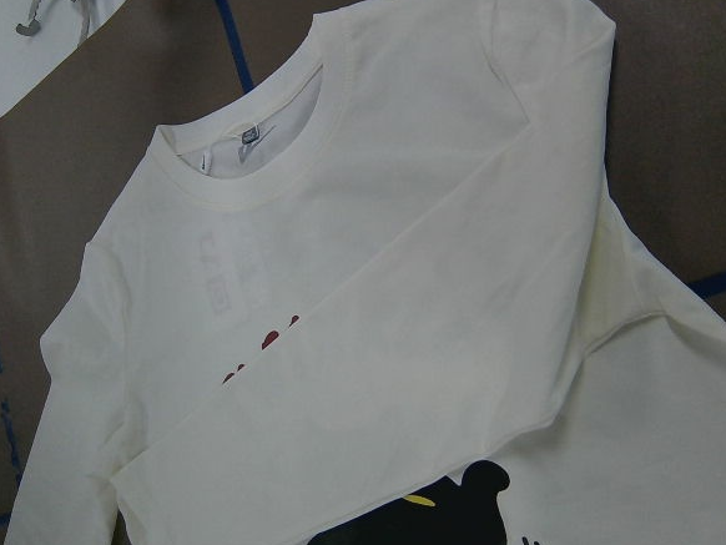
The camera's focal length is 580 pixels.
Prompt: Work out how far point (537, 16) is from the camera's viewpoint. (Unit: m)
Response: 0.345 m

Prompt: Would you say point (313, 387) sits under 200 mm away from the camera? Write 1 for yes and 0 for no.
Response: 0

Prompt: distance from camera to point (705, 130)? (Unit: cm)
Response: 30.1 cm

